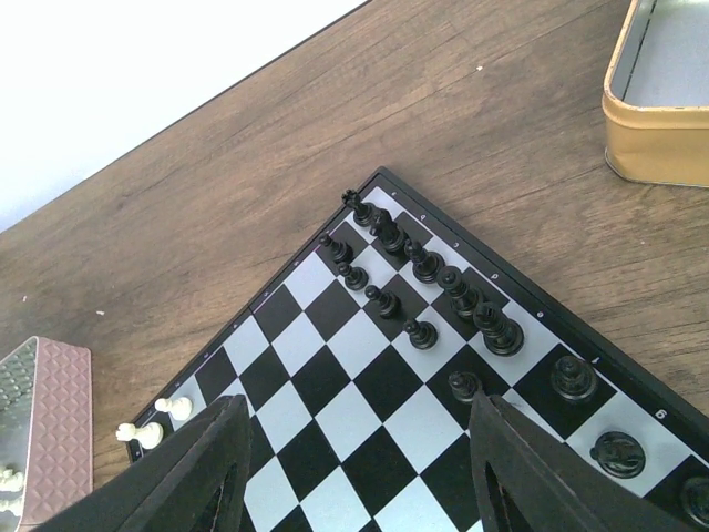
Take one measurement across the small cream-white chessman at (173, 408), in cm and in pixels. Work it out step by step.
Actual size ≈ 2.4 cm
Edge pixels: (155, 408), (192, 408)
Size in the image = 192 - 155 = 37 px
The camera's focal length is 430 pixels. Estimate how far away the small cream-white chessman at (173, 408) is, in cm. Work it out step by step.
Depth = focal length × actual size / size in the image = 430 × 2.4 / 37 = 27.9 cm
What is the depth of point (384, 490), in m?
0.218
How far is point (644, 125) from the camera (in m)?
0.199
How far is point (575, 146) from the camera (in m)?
0.263
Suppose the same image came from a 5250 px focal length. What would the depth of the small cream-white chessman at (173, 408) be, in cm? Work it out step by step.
Depth = focal length × actual size / size in the image = 5250 × 2.4 / 37 = 340.5 cm
